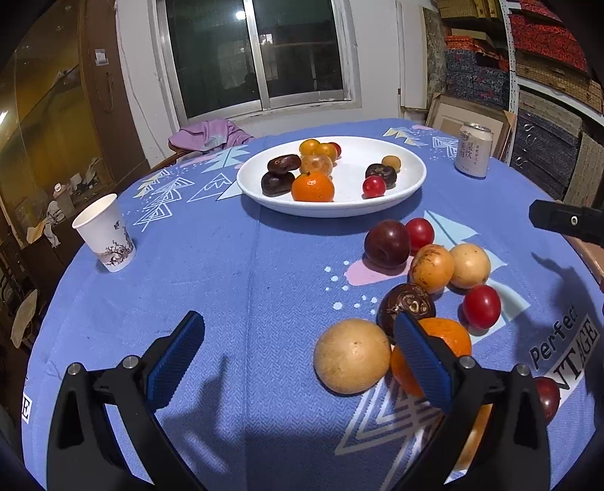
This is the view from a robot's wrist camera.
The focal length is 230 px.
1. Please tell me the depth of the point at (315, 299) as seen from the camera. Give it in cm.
17.6 cm
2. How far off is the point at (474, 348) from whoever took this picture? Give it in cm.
11.8 cm
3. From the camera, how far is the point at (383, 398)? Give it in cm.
11.1 cm
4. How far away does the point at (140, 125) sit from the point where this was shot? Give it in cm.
101.1 cm
